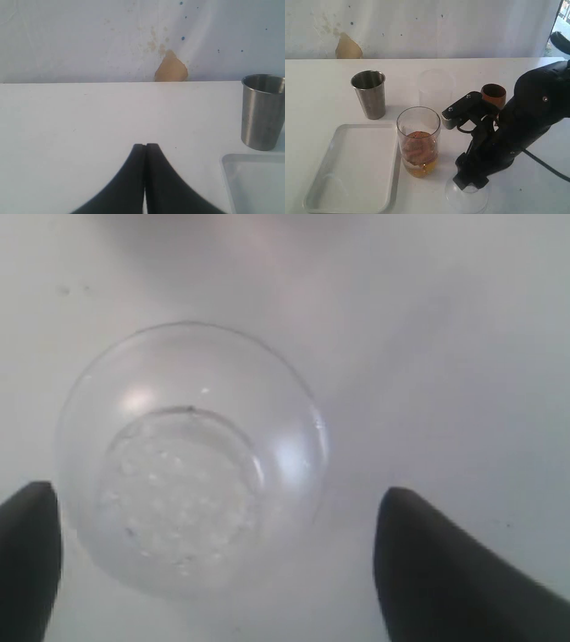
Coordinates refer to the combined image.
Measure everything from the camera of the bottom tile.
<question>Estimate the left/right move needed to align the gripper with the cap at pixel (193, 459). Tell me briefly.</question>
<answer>Roughly 0.7 centimetres left for the cap at pixel (193, 459).</answer>
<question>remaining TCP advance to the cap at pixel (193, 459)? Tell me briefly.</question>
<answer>About 8.9 centimetres along the axis.</answer>
